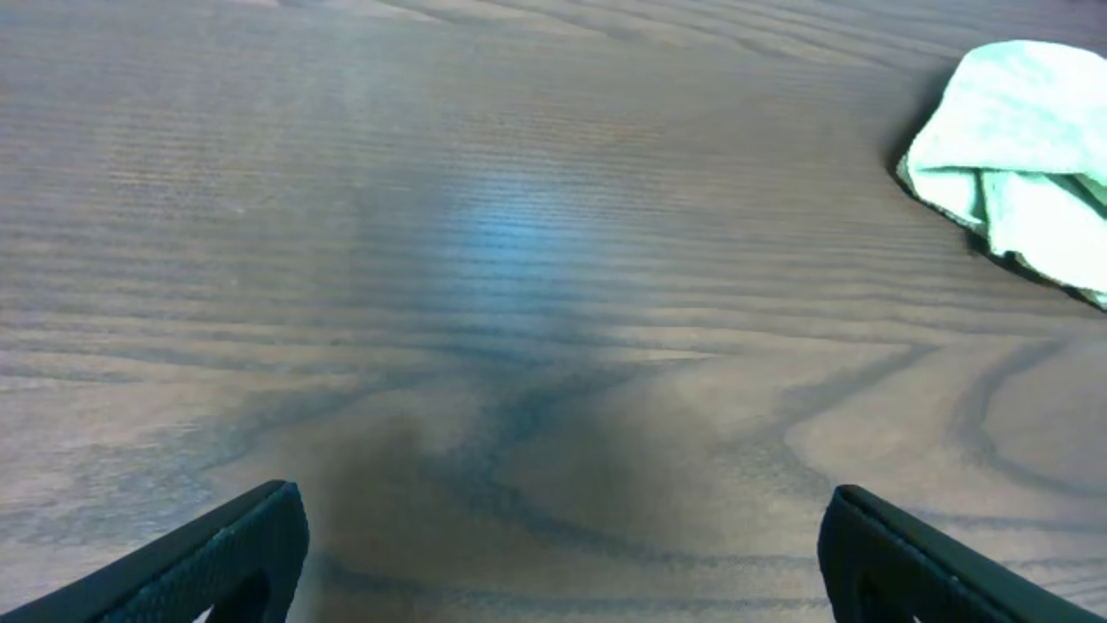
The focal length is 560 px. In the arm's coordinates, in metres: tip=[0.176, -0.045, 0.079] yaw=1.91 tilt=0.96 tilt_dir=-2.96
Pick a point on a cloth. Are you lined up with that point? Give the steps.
Cloth: at (1021, 156)
Where the gripper would land if lowered vertically: (489, 552)
Offset right in the image: about 0.254 m
Offset up in the image: about 0.189 m
Image right, in the arm's axes = (cos(yaw), sin(yaw)) = (cos(1.91), sin(1.91)) = (-0.333, 0.943)
Image up, in the arm's axes = (-sin(yaw), cos(yaw)) = (-0.943, -0.333)
Move = offset right * image right + offset up * image up = 0.254 * (-0.333, 0.943) + 0.189 * (-0.943, -0.333) = (-0.263, 0.177) m
New position = tip + move = (0.176, -0.045) + (-0.263, 0.177) = (-0.087, 0.132) m
Distance to move = sqrt((-0.263)^2 + 0.177^2) = 0.317 m
Lined up (within 0.02 m)? 0.317 >= 0.02, so no
